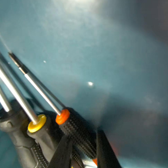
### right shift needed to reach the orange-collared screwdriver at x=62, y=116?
Nope

